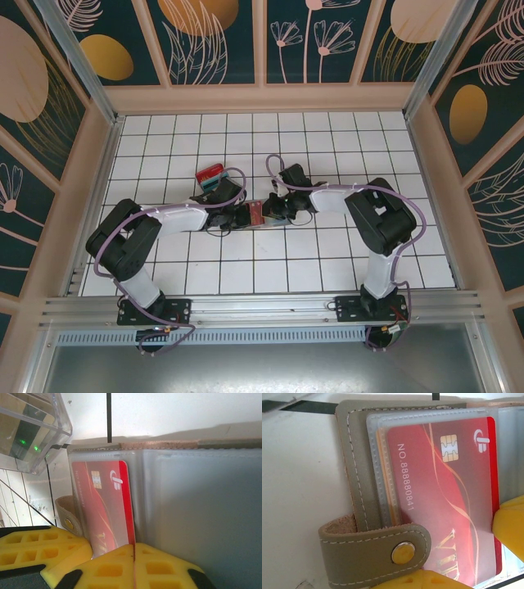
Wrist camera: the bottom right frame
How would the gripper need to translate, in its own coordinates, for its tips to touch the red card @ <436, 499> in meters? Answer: right by 0.006 / up by 0.035 / forward by 0.012
